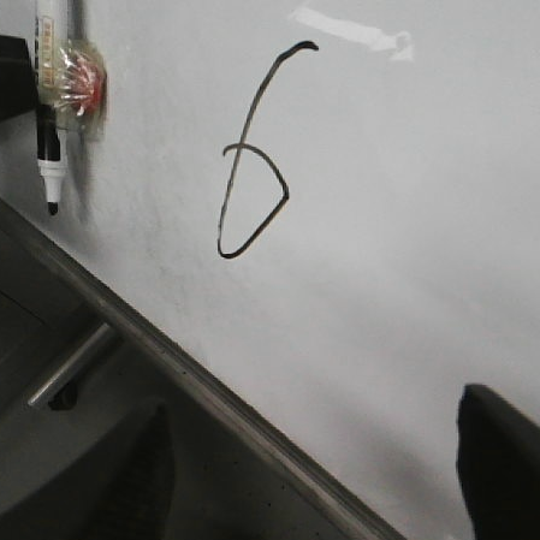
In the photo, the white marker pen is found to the left of the gripper.
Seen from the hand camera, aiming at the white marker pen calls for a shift up.
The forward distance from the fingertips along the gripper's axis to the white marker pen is 222 millimetres.
